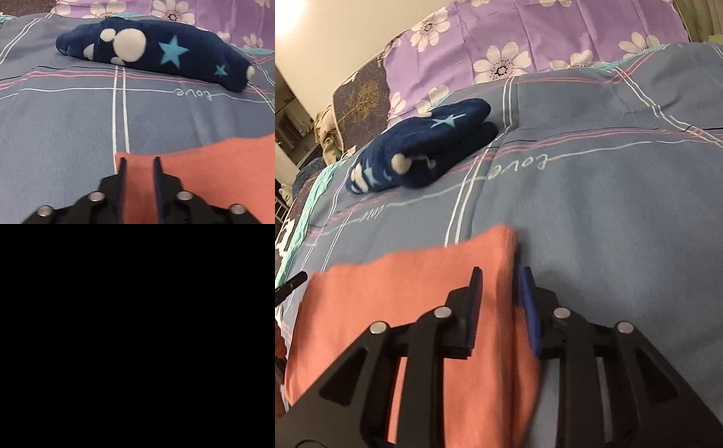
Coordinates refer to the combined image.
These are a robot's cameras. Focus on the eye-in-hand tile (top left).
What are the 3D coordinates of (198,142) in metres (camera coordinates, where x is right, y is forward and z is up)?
(0.070, 0.191, -0.035)

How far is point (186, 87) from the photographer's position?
27.4 centimetres

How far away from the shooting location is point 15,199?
11.4 cm

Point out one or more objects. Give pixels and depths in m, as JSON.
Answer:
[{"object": "blue plaid bedsheet", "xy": [30, 132], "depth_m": 0.170}, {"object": "salmon-pink cloth", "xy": [243, 184], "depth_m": 0.138}]

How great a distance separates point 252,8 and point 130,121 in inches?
47.41

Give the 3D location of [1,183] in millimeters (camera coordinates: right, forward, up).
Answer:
(-134, 121, -68)

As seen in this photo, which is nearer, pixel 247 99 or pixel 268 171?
pixel 268 171

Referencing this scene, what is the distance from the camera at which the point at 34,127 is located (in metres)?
0.175

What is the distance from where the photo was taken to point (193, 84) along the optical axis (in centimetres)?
29.0

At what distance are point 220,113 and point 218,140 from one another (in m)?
0.056

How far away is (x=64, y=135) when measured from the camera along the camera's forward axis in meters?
0.173

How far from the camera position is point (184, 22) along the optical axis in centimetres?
80.7

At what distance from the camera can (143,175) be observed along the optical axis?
0.141 metres

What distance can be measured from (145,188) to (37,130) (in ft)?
0.433

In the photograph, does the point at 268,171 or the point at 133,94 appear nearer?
the point at 268,171

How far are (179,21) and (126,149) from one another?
0.841 meters

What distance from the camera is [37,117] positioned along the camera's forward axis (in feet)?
0.614

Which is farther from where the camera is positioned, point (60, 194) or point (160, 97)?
point (160, 97)
